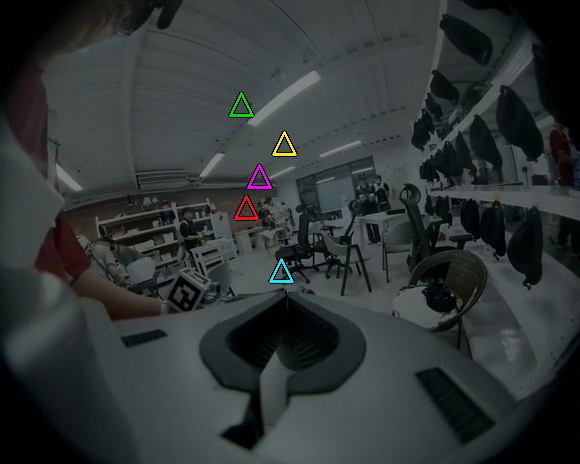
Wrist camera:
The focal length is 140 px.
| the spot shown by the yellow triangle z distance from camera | 3.29 metres |
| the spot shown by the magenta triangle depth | 4.81 metres |
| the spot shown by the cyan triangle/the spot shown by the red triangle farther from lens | the spot shown by the red triangle |
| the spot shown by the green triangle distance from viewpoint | 1.65 metres |
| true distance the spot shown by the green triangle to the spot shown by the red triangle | 3.75 metres |
